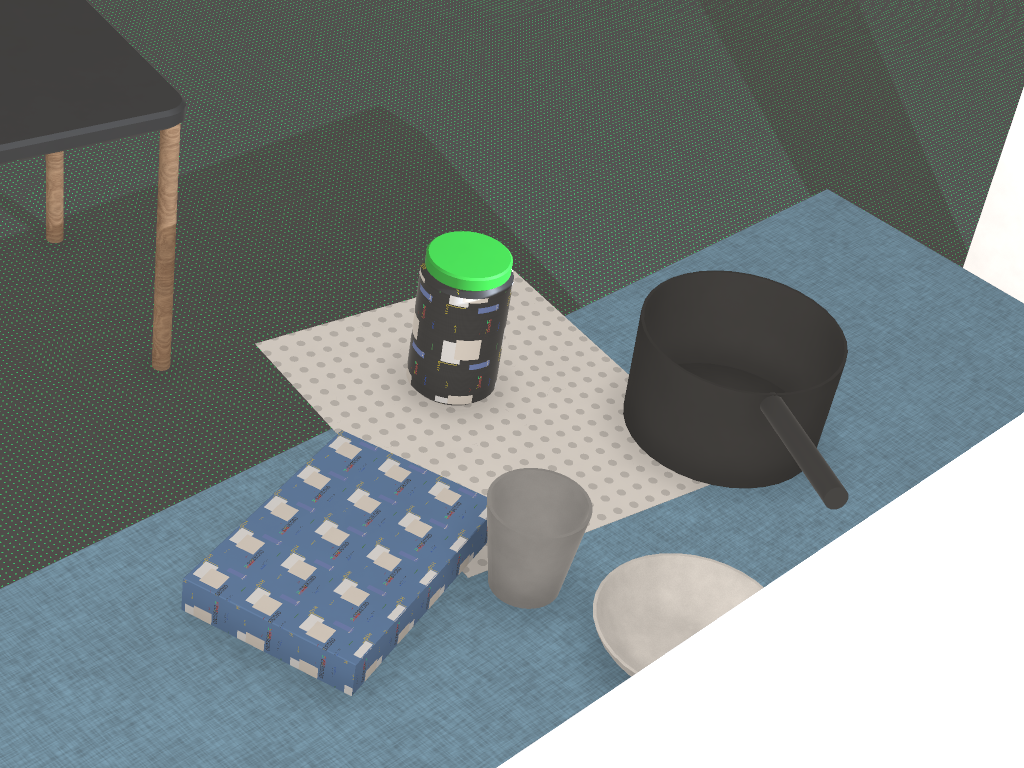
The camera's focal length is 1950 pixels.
lens-to-box at (340, 561) distance - 5.4 feet
lens-to-cup at (539, 512) distance - 5.6 feet
lens-to-jar at (460, 318) distance - 6.0 feet
lens-to-pot at (739, 354) distance - 6.5 feet
lens-to-point at (246, 576) distance - 5.3 feet
lens-to-point at (108, 479) distance - 9.1 feet
depth at the point at (996, 46) - 14.2 feet
